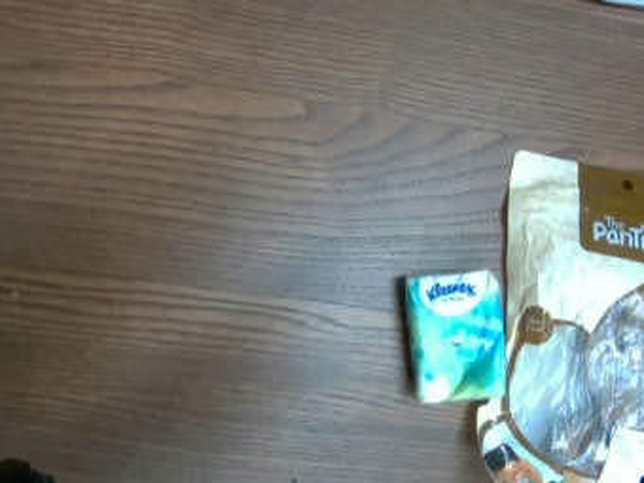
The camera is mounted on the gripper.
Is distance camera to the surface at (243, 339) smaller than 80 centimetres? yes
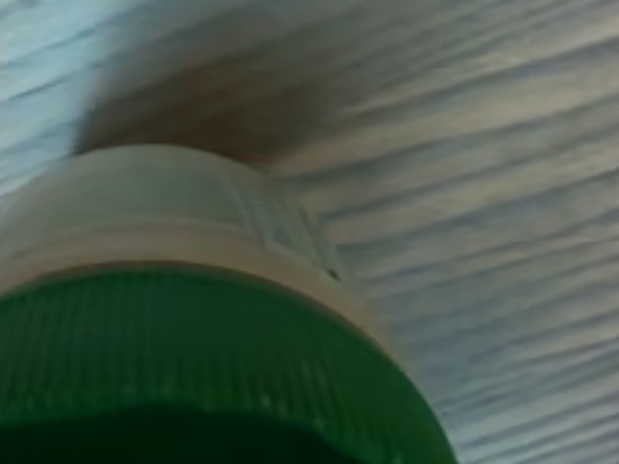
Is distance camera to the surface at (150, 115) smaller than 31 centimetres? yes
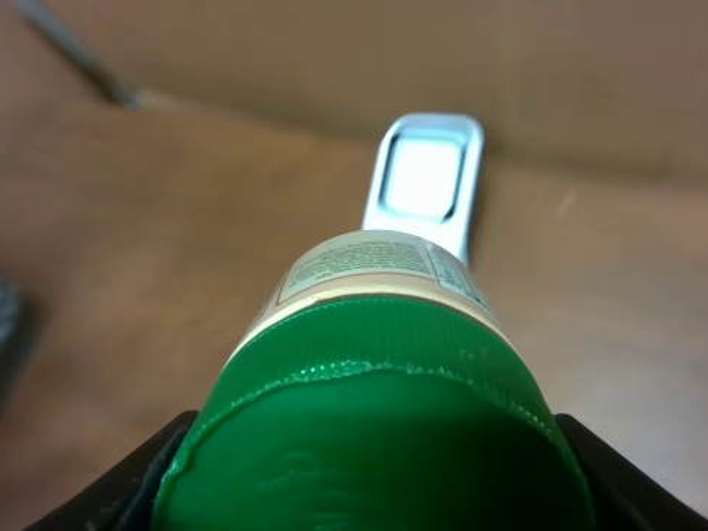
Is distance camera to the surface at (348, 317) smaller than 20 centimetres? yes
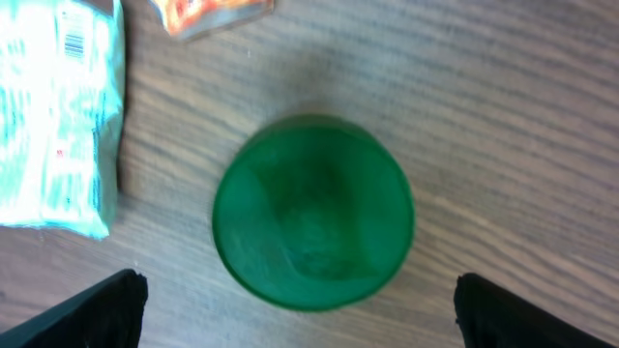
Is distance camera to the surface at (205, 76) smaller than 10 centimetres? no
